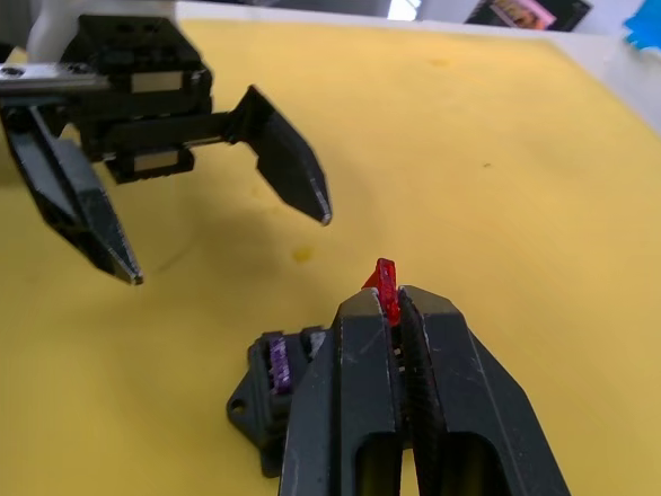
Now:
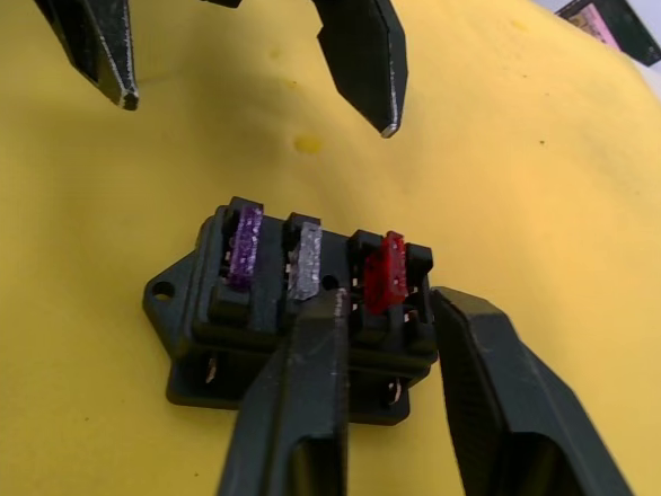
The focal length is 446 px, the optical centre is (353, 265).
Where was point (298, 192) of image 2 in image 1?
[303, 297]
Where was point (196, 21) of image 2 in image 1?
[184, 192]
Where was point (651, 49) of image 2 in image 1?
[576, 4]
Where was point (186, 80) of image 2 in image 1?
[194, 244]
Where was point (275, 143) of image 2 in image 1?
[274, 265]
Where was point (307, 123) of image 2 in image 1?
[291, 237]
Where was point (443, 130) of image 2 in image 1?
[400, 193]
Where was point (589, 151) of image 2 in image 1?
[531, 152]
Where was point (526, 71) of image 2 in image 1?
[456, 103]
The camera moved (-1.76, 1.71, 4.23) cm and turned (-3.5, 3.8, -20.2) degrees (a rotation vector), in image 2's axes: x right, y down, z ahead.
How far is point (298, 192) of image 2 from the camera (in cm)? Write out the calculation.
Match in image 1: (303, 297)
Lens distortion: small
With the camera's turn undone = (303, 297) rotated by (3.5, -3.8, 20.2) degrees = (270, 246)
Shift in y = 246 − 192 = 54 px
Pixels from centre = 246 − 265 = -19 px
Depth = (focal length × move down − pixels from centre × move ahead) ÷ shift = (446 × 1.71 − (-19) × 4.23) ÷ 54 = (762.66 − (-80.37)) ÷ 54 = 843.03 ÷ 54 = 15.6 cm
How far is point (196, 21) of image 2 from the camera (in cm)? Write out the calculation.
Match in image 1: (184, 192)
Lens distortion: small
With the camera's turn undone = (184, 192) rotated by (3.5, -3.8, 20.2) degrees = (189, 100)
Shift in y = 100 − 21 = 79 px
Pixels from centre = 100 − 265 = -165 px
Depth = (focal length × move down − pixels from centre × move ahead) ÷ shift = (446 × 1.71 − (-165) × 4.23) ÷ 79 = (762.66 − (-697.95)) ÷ 79 = 1460.61 ÷ 79 = 18.5 cm
